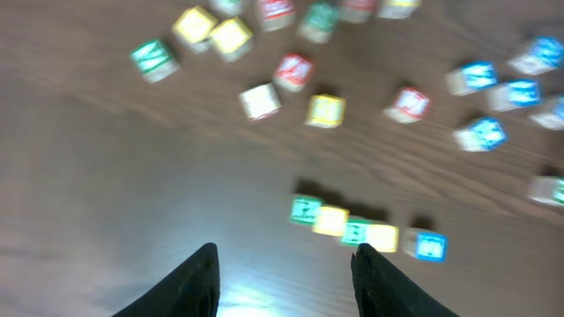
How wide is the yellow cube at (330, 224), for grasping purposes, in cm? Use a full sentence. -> The estimated width of the yellow cube at (330, 224) is 3.2 centimeters.
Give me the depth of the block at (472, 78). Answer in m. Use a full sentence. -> Relative to the camera, the block at (472, 78) sits at a depth of 0.337 meters.
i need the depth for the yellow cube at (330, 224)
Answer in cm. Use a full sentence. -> The yellow cube at (330, 224) appears at a camera distance of 32.0 centimeters.
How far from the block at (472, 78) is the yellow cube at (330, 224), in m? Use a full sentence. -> The block at (472, 78) lies at a distance from the yellow cube at (330, 224) of about 0.242 meters.
